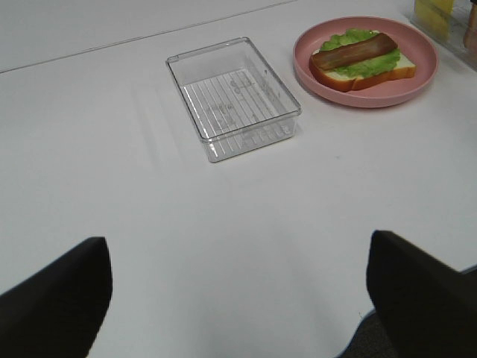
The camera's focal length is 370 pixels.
**Question:** how much to nudge the hand left or right for the pink plate at 365,101
A: right by 179 millimetres
B: left by 179 millimetres
**Answer:** A

**Question:** How far from the camera would you say the pink plate at 365,101 is?
A: 986 millimetres
B: 498 millimetres
**Answer:** B

